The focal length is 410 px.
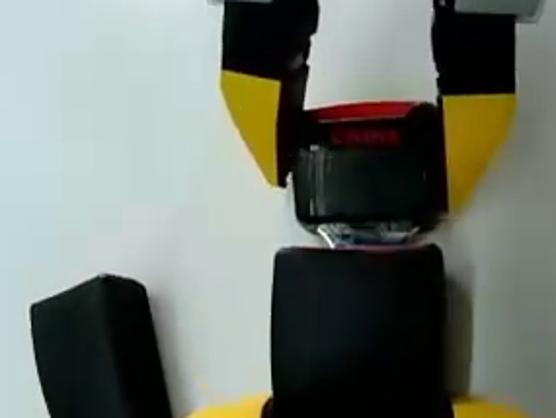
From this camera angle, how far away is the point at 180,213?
17.6cm

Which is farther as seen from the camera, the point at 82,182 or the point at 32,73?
the point at 32,73

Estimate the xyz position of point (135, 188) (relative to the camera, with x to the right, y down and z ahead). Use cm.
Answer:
(-6.8, -0.9, 19.0)

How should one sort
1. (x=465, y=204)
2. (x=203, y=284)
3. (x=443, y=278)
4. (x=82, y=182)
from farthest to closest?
(x=82, y=182), (x=203, y=284), (x=465, y=204), (x=443, y=278)

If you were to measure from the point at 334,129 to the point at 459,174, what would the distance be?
1.75 inches

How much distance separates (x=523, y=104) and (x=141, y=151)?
178mm

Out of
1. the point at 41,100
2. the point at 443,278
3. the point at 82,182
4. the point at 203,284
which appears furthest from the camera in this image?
the point at 41,100

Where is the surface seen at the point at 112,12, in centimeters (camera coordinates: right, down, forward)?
(-12.7, -14.0, 26.4)

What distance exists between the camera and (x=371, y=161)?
13.3 cm

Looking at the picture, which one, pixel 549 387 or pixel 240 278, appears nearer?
pixel 549 387

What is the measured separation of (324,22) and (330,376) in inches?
6.53

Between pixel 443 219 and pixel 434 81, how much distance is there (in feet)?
0.21

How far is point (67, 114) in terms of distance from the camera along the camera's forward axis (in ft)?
0.76

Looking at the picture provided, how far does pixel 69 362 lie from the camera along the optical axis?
13.6 cm

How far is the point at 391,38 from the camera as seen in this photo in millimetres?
179

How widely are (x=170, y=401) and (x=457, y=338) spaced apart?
11.0 centimetres

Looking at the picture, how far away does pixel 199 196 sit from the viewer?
17.6cm

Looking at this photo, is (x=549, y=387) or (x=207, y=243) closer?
(x=549, y=387)

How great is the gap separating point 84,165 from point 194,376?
12.7 cm

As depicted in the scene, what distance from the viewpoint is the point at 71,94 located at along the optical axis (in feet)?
0.78

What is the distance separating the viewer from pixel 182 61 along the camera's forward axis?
0.21 meters

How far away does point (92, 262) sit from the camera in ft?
0.60

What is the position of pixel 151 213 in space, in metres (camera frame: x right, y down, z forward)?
(-0.057, 0.002, 0.181)
